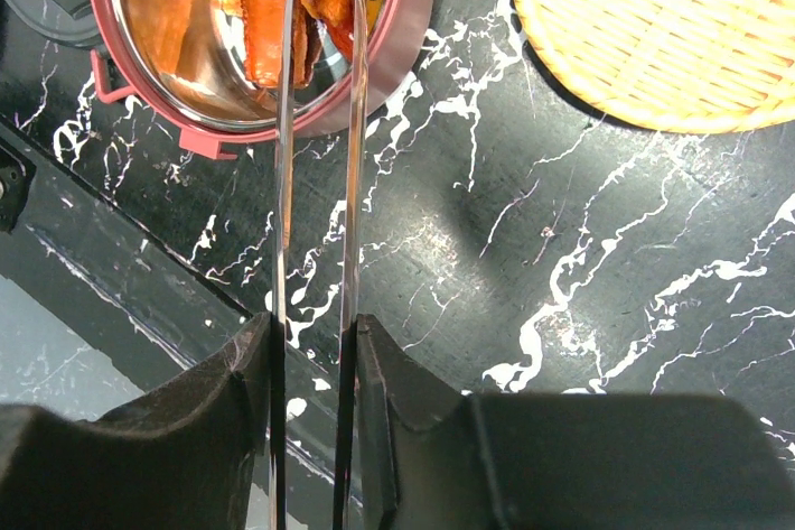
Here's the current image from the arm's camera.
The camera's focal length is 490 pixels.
- Which way, left or right, should the lid seen at [56, 14] be pushed, as seen from the camera, to bring it to the middle of the picture?
= right
- Which side edge of the image is the woven plate seen at [689, 62] close to, left or right?
= right
- If something struck the woven plate seen at [689, 62] on its left as seen in the photo, would the woven plate seen at [689, 62] move toward the middle or the edge of the frame?
= the edge
